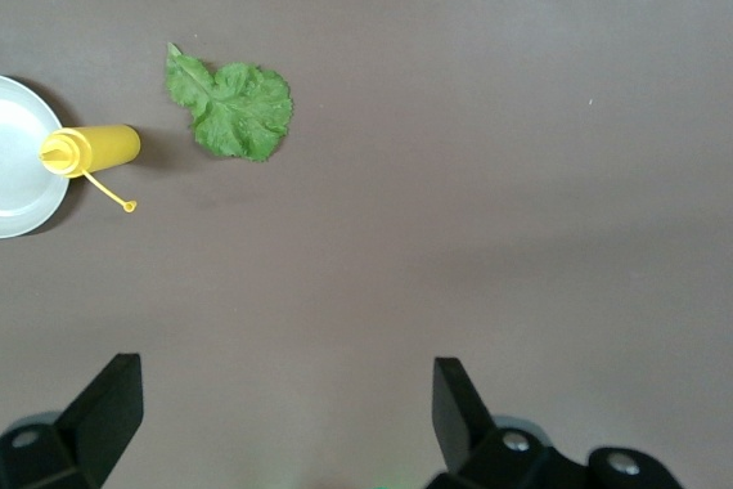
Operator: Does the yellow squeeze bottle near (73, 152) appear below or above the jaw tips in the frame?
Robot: above
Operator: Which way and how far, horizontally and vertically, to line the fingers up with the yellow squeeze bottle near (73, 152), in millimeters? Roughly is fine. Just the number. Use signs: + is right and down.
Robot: -219, -57
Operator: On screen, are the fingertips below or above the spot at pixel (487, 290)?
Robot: below
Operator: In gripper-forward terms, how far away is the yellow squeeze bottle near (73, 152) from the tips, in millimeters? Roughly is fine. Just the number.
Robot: 305
